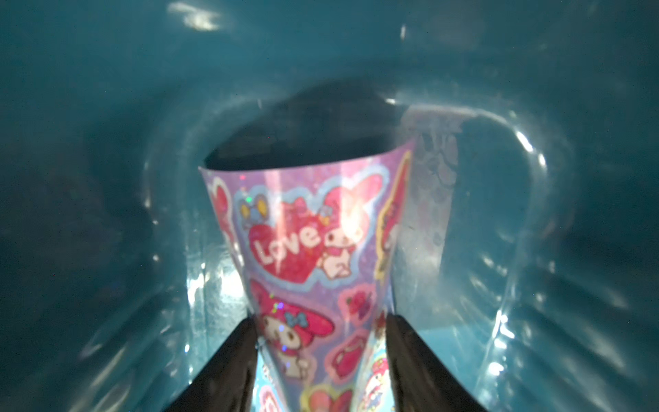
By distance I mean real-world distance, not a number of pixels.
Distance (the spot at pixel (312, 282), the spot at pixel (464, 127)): 6.5 cm.
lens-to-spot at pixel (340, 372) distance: 7.7 cm.
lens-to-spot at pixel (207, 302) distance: 9.0 cm.
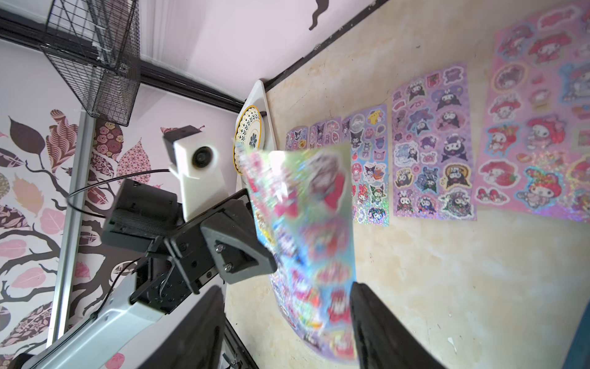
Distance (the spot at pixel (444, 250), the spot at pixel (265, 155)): 24.4 cm.
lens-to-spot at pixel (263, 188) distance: 11.8 cm.
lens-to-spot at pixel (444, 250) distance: 24.3 cm.
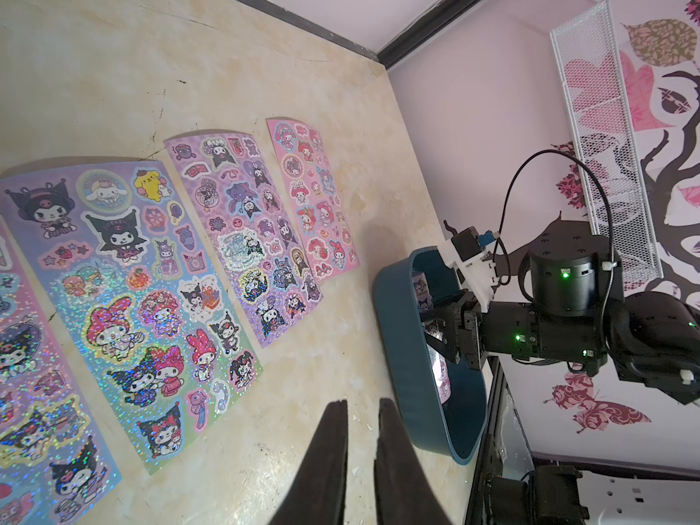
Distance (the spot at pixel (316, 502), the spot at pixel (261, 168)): 27.1 cm.
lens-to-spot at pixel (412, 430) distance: 35.8 cm.
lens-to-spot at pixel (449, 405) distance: 45.1 cm.
